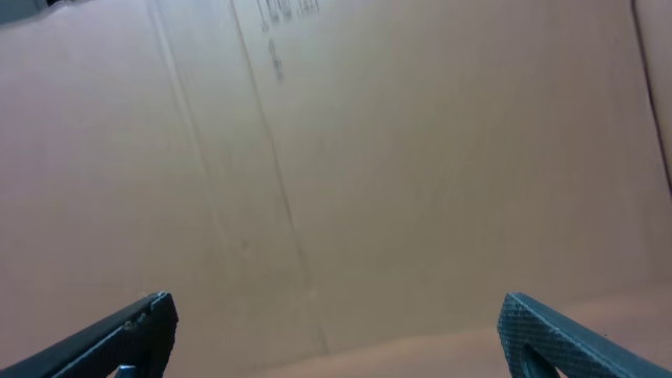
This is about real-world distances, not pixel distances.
the spot at pixel 212,265–the spot at pixel 232,101 distance - 310 millimetres
the spot at pixel 70,315–the spot at pixel 82,84 distance - 454 millimetres
the spot at pixel 162,140–the spot at pixel 333,28 distance - 375 millimetres
camera-to-spot at pixel 212,265 distance - 649 millimetres
